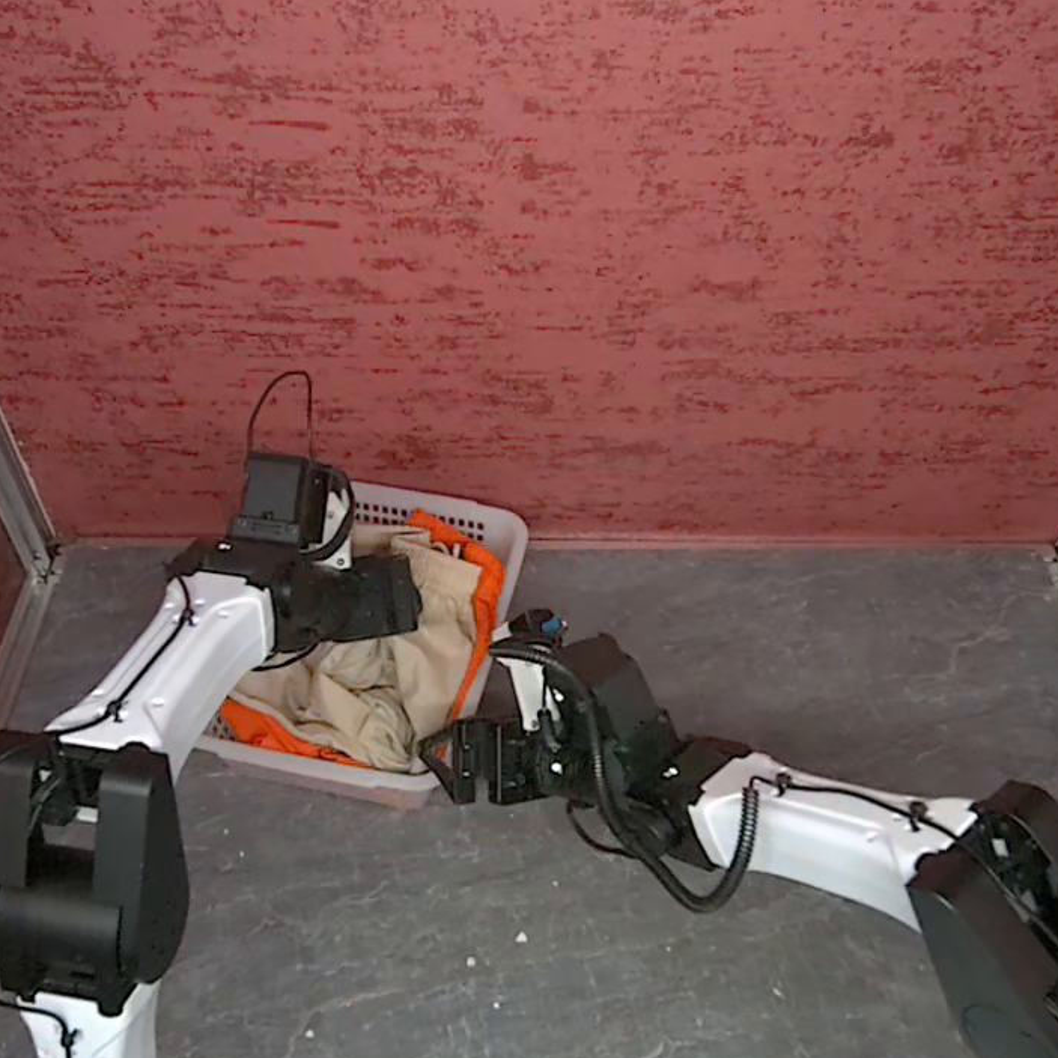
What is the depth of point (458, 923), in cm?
94.6
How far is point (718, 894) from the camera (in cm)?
63.0
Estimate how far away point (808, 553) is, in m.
1.24
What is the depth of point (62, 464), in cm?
118.7
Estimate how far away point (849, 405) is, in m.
1.13
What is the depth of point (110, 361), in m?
1.09
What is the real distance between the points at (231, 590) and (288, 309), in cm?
45.3
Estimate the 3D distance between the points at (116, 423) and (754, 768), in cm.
80.4
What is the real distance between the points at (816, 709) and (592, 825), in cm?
27.3
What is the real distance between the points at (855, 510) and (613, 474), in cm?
28.5
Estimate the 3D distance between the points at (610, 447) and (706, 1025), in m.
0.59
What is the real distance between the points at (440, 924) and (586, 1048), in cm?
16.2
